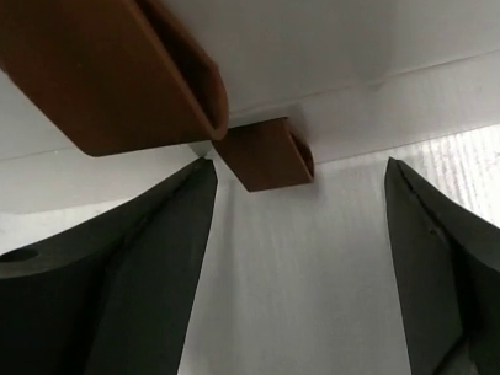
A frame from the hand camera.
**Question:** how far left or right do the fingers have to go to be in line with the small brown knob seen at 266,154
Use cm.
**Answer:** From here, 0.8 cm to the left.

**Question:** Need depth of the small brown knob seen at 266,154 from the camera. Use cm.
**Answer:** About 13.4 cm.

